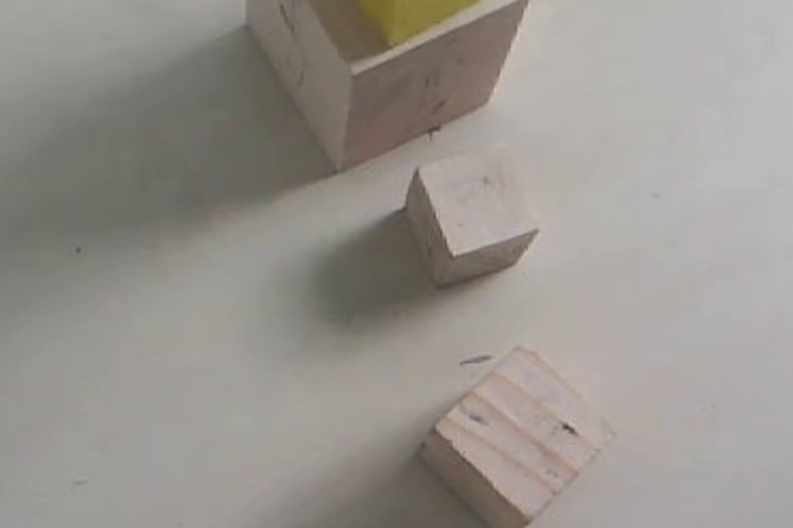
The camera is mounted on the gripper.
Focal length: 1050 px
<question>If the photo were flipped upside down, which of the small cube located at column 520, row 435 or the large cube located at column 368, row 97 would end up nearer the bottom edge?</question>
<answer>the large cube</answer>
<question>If a scanner swept across the photo starting from its left edge, which would it reach first, the small cube located at column 520, row 435 or the large cube located at column 368, row 97?</question>
<answer>the large cube</answer>
<question>If a vertical line swept across the image from left to right, which would it hit last: the small cube located at column 520, row 435 or the large cube located at column 368, row 97?</question>
<answer>the small cube</answer>
